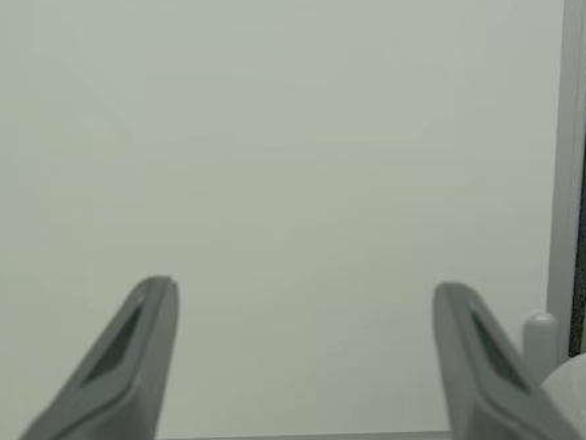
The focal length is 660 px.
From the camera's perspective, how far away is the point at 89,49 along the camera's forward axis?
702mm

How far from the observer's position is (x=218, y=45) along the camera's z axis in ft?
2.261

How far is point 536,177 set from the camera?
27.74 inches

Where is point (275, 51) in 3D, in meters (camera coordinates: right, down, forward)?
(-0.019, -0.173, 0.686)

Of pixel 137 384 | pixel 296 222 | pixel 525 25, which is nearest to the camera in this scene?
pixel 137 384

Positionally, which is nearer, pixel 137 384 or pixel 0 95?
pixel 137 384

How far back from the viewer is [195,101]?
2.328ft

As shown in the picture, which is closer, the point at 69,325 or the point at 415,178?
the point at 415,178

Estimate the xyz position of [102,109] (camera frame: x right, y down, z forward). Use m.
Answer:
(-0.207, -0.118, 0.721)

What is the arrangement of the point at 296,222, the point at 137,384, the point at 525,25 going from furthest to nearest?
1. the point at 296,222
2. the point at 525,25
3. the point at 137,384

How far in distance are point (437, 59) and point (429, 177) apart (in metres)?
0.124

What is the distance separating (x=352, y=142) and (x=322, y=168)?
4.3cm

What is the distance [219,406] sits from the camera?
2.718ft

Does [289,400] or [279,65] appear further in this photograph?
[289,400]

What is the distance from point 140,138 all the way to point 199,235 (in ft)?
0.415

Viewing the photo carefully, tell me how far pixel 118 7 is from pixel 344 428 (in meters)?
0.563

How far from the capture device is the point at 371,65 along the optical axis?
0.683 meters

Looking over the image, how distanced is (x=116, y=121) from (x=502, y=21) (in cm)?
41.8

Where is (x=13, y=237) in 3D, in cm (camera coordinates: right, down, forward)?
(-33.2, 2.2, 77.7)

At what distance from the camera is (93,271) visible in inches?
30.78

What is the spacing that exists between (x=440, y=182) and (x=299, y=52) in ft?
0.673

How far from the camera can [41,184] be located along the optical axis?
0.753 meters

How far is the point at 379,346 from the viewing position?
0.783 meters
